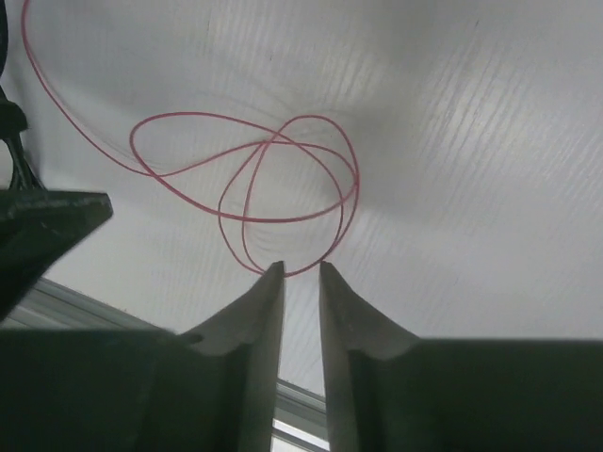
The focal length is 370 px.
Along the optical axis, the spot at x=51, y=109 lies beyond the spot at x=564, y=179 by 45 mm.
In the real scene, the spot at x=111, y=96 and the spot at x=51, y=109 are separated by 43 mm, point to point.
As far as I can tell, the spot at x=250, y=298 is 101 mm from the camera.
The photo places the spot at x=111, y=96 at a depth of 197 mm.
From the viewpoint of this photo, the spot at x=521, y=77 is 152 mm away.
